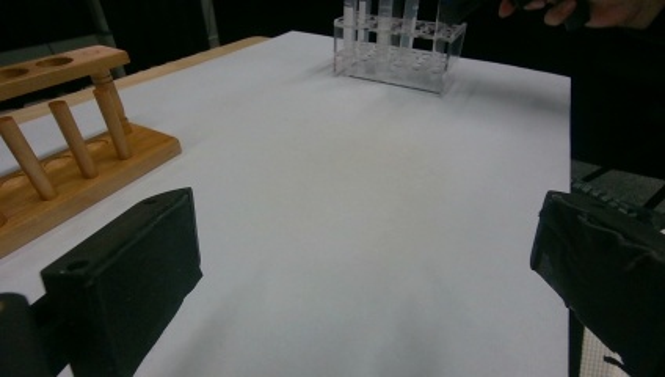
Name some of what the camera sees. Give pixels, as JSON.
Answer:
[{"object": "wooden rack", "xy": [69, 157]}, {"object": "clear rack", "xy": [400, 54]}]

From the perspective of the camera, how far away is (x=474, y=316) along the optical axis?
0.18m

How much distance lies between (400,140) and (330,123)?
0.258 feet

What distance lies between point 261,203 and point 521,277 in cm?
18.0

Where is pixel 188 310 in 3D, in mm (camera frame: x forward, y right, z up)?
(182, -76, -65)

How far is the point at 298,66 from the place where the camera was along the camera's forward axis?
1.691 ft

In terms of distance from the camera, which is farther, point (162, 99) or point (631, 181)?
point (631, 181)

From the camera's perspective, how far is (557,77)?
0.50 m

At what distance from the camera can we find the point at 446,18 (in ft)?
1.25

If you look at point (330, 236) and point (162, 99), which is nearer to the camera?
point (330, 236)

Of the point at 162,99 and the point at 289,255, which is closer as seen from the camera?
the point at 289,255

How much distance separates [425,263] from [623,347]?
149 millimetres

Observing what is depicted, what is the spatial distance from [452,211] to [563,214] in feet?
0.59

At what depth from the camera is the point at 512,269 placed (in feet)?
0.69

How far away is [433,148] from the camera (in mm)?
328

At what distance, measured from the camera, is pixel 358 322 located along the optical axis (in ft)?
0.59

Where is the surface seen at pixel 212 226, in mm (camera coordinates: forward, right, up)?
(233, -81, -27)

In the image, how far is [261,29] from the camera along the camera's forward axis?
4.892 feet
